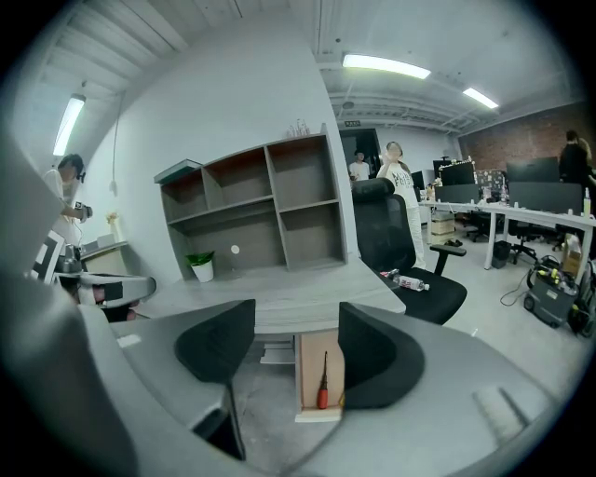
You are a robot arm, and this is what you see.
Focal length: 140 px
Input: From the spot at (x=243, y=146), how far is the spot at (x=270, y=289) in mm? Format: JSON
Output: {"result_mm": 680}
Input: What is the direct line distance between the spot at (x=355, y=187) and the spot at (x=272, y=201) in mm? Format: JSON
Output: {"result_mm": 610}
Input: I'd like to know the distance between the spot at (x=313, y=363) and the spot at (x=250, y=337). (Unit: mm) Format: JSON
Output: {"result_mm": 402}
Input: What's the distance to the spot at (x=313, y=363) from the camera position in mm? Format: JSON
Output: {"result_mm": 325}
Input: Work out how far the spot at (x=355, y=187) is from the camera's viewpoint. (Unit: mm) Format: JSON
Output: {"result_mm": 924}
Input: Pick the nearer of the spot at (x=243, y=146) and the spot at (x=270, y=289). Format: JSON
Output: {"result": "spot at (x=270, y=289)"}
